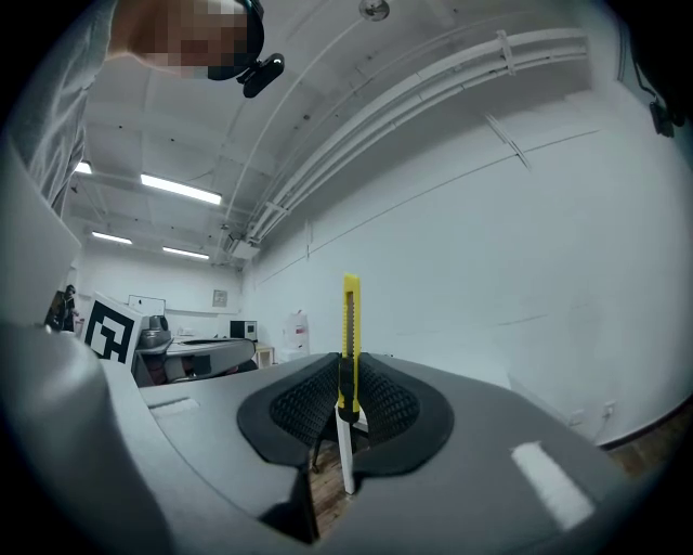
Is the camera closer to point (278,328) than to the yellow utility knife at (349,320)? (Y/N)
Answer: N
what is distance of point (456,209) to the camera
A rough figure will do. Tell me briefly.
Answer: In camera coordinates, point (456,209) has a depth of 1.0 m.
how far away is point (423,285) from the camera in this shot
A rough figure will do. Tell me briefly.
Answer: The depth of point (423,285) is 1.1 m.
Work out how far point (251,223) is from the camera's viewpoint. A rough figure will do. Tell me briefly.
Answer: Point (251,223) appears at a camera distance of 2.9 m.
How far away does point (403,158) sit from the point where this was shot? A rough figure will do. Tell me briefly.
Answer: From where the picture was taken, point (403,158) is about 1.4 m away.
How far is point (422,213) from where the picture was taken? A rough figure will do. Tell me briefly.
Answer: From the lens, point (422,213) is about 1.2 m away.
